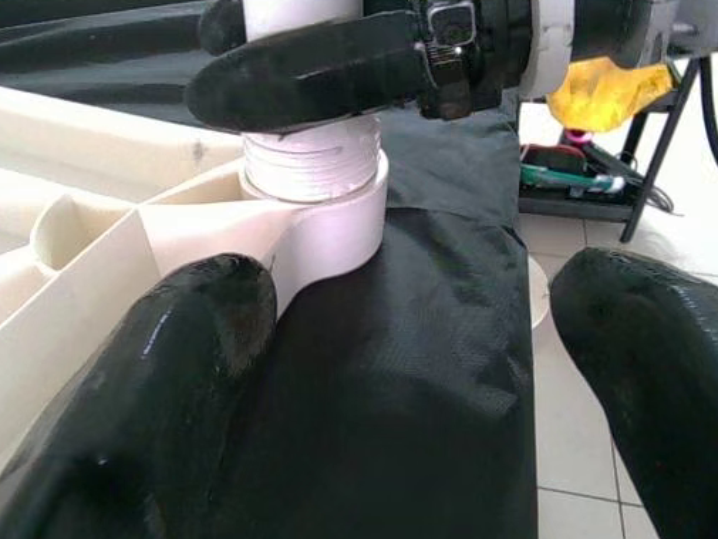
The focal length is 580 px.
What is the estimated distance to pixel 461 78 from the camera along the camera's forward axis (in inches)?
6.35

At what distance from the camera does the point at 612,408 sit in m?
0.083

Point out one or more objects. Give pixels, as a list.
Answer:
- black stand leg (660, 154)

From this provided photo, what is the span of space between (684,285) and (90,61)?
526mm

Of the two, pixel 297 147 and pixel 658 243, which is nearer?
pixel 297 147

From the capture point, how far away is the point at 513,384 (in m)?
0.224

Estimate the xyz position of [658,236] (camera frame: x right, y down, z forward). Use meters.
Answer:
(0.696, -0.075, 1.318)

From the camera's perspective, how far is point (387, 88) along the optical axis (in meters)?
0.161

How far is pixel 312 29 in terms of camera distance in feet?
0.522

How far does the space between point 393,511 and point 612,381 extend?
0.406 feet

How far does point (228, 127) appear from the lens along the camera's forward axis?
0.188m

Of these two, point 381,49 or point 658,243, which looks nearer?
point 381,49

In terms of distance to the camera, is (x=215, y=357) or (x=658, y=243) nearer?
(x=215, y=357)

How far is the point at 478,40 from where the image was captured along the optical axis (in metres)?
0.155

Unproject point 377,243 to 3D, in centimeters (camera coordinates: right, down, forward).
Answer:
(0.9, -1.2, 26.9)

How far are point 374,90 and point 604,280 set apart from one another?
97 millimetres

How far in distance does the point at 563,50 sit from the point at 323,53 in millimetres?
66

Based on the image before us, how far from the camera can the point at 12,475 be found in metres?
0.060
